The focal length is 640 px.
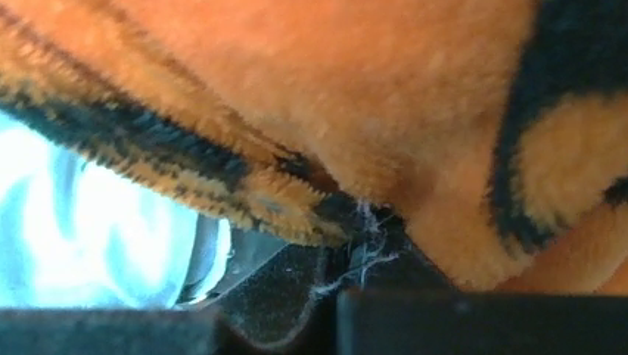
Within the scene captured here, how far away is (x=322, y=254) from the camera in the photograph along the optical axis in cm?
10.1

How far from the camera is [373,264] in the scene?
0.315 feet

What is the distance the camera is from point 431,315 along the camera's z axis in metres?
0.033

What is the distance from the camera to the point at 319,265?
3.79 inches

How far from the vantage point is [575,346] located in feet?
0.103

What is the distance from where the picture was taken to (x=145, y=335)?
0.034 metres

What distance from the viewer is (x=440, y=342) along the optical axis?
0.032 meters

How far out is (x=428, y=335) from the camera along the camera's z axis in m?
0.032

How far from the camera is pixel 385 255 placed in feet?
0.324
